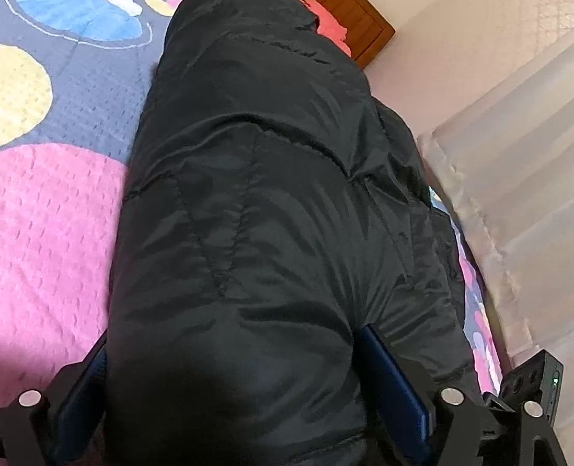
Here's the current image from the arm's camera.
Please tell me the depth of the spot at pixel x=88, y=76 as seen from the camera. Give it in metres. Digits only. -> 0.173
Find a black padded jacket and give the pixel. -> x=267, y=202
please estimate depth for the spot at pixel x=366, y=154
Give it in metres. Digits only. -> 0.138
